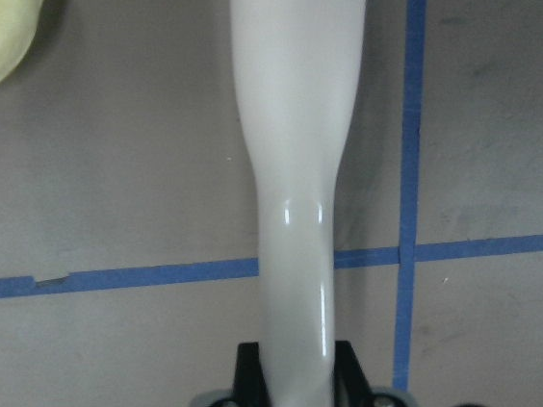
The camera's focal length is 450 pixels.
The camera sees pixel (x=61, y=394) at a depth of twenty-two centimetres.
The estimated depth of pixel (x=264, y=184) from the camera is fourteen centimetres.
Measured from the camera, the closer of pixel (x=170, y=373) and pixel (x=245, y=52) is pixel (x=245, y=52).
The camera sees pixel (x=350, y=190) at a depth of twenty-three centimetres.
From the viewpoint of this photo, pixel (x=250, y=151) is fourteen centimetres away.
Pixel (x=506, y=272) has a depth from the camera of twenty-six centimetres.
